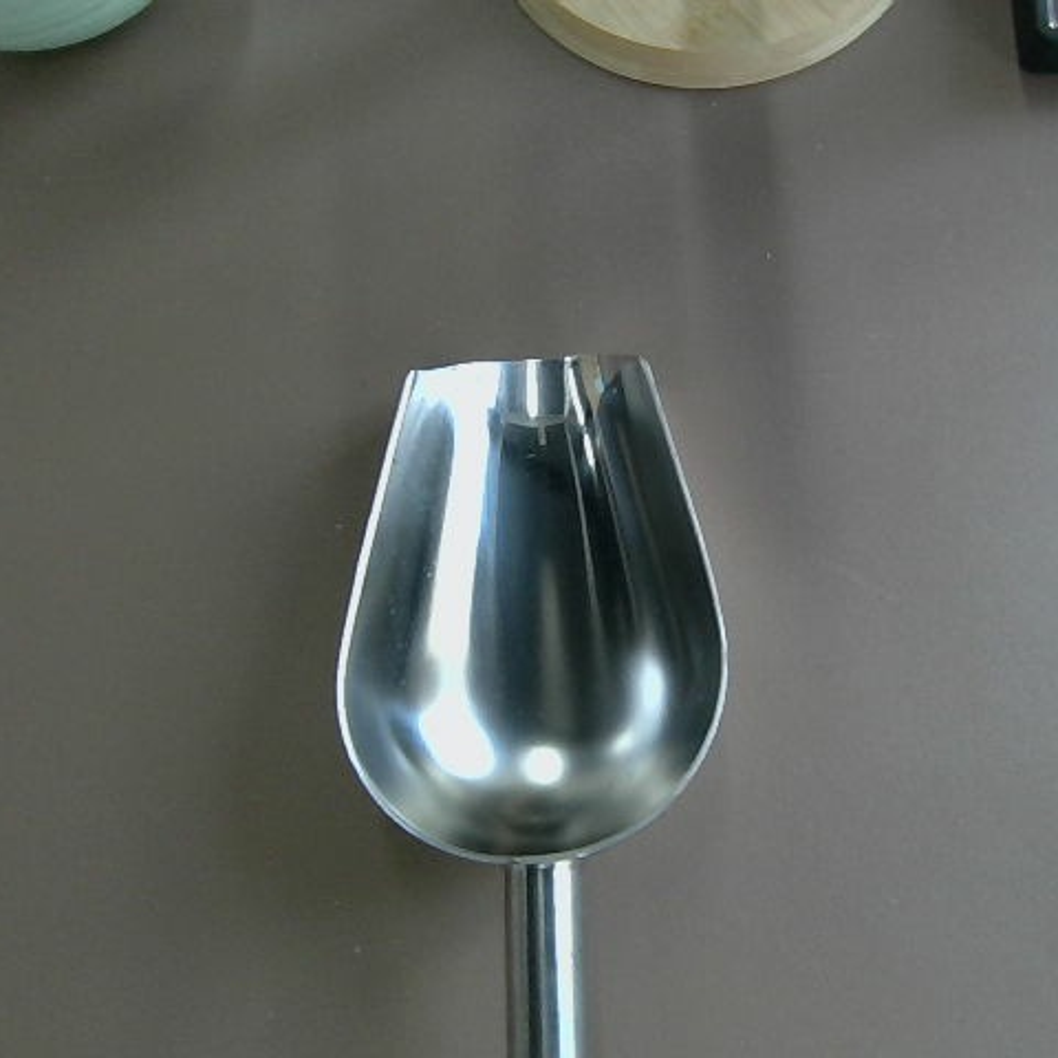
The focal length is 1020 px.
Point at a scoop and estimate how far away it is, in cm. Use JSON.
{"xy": [532, 655], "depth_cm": 26.9}
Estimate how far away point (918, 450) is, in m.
0.301
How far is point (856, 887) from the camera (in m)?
0.277
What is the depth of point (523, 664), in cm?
26.8
